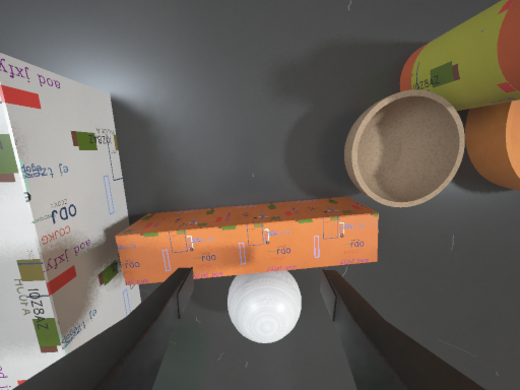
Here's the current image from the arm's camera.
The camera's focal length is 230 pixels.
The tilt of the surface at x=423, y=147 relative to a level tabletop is 59 deg.
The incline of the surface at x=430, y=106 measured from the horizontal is 85 deg.
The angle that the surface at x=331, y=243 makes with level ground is 0 deg.
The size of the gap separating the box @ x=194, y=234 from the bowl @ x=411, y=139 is 0.007 m.
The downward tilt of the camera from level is 78 deg.
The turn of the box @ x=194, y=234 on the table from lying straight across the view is 4 deg.
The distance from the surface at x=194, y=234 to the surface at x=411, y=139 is 0.206 m.
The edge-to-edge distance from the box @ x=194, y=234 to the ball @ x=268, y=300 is 0.009 m.
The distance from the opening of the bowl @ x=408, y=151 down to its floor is 0.041 m.
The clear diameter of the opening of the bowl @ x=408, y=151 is 0.079 m.
